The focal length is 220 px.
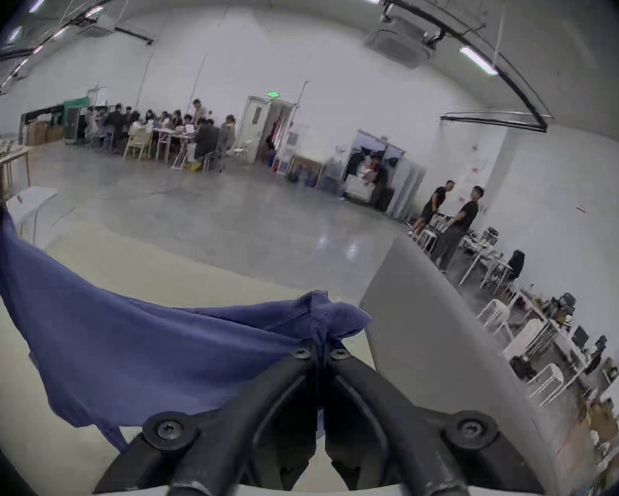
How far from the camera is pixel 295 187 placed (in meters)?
5.45

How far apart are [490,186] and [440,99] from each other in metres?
3.18

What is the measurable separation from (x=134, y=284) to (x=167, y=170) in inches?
157.62

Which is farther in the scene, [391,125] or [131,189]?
[391,125]

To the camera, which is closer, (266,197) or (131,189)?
(131,189)

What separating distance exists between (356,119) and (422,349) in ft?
20.97

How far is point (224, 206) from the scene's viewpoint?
10.120 ft

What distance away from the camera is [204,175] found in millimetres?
4125

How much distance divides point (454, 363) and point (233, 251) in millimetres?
2140

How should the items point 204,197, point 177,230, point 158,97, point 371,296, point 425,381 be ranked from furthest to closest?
point 158,97 → point 204,197 → point 177,230 → point 371,296 → point 425,381

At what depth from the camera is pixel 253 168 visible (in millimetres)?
5880

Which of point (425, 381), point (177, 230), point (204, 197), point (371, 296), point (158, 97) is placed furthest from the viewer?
point (158, 97)

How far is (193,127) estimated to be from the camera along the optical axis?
3943 millimetres

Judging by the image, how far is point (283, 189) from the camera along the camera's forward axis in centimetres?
494.9

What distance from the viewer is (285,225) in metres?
3.21

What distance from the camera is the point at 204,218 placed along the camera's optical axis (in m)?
2.59

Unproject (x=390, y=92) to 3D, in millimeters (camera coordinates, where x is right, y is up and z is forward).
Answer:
(2346, 4593, 4993)

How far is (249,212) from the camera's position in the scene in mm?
3198

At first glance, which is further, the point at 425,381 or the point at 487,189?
the point at 487,189

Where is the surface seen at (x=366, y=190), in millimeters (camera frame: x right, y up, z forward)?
(1669, 1715, 6106)

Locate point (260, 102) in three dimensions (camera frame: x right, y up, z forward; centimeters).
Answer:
(-144.7, 421.4, 525.0)

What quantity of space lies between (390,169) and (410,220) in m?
1.70

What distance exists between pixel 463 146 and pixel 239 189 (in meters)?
7.15
